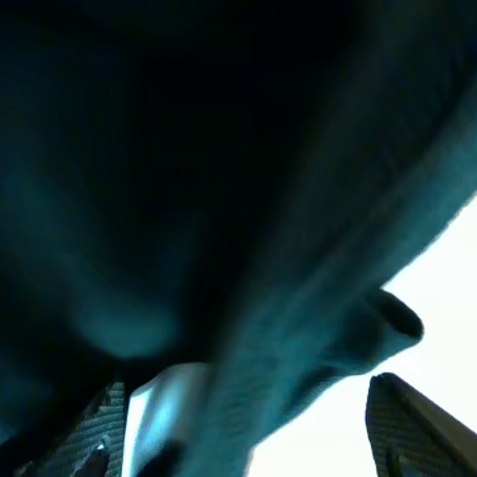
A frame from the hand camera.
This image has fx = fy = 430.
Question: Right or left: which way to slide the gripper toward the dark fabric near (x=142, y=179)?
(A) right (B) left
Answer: B

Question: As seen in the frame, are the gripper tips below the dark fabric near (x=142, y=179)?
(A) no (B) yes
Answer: B

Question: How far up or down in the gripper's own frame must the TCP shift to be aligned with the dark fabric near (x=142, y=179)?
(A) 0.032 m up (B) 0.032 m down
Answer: A

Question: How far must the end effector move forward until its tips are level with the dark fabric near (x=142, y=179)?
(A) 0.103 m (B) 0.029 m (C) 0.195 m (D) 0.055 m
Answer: D

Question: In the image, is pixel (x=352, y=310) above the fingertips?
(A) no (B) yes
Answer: B

